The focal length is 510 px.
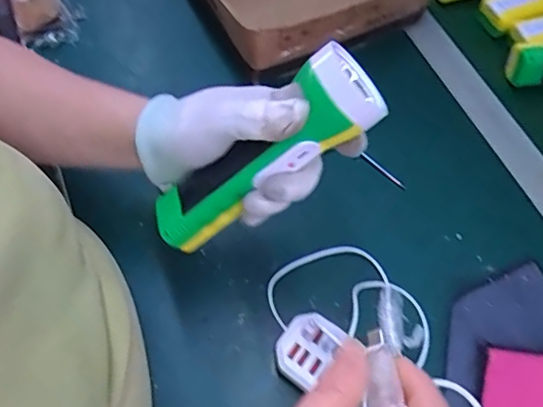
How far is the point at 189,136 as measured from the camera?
32.0cm

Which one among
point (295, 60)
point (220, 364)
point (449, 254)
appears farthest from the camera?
point (295, 60)

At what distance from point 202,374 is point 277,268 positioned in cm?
10.7

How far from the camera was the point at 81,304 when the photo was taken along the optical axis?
1.004 ft

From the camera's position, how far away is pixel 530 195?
19.21 inches

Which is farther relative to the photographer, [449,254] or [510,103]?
[510,103]

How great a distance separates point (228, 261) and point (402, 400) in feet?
0.816

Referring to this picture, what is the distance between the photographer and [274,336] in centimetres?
42.0

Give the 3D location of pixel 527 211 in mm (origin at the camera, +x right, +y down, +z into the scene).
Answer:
(238, 7, 478)

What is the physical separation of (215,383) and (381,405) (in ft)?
0.684

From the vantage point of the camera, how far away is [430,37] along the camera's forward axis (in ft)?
1.908

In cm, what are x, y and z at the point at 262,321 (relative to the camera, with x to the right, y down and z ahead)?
(-0.8, 9.8, 42.6)

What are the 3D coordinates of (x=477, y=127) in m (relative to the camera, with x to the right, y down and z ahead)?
(0.210, -0.077, 0.524)

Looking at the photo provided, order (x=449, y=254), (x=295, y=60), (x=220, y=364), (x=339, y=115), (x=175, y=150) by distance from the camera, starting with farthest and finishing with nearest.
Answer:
(x=295, y=60) > (x=449, y=254) > (x=220, y=364) > (x=175, y=150) > (x=339, y=115)

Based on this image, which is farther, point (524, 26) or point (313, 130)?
point (524, 26)

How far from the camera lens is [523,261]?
45.0 cm

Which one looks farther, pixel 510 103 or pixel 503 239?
pixel 510 103

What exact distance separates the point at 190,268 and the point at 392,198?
7.82 inches

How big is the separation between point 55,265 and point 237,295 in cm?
17.1

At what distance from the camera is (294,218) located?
18.66 inches

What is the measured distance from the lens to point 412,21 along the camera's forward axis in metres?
0.579

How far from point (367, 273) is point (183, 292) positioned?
0.524 feet

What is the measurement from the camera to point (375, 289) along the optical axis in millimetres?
435
